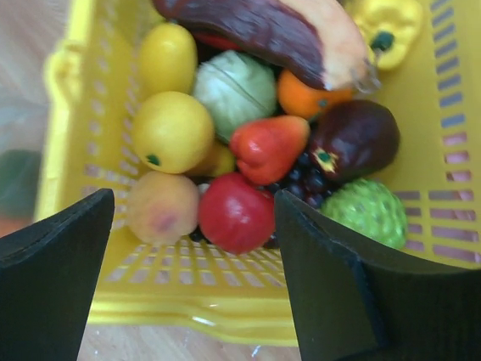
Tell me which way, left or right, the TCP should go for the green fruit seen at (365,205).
right
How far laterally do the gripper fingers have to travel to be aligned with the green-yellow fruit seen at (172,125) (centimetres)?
left: 2.5 cm
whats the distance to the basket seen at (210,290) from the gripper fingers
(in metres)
about 0.085 m
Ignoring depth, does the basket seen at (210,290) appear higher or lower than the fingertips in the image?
lower
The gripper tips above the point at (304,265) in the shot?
yes
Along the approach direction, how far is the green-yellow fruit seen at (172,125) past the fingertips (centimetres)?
about 13.5 cm
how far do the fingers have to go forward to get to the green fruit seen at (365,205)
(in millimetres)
about 69 mm
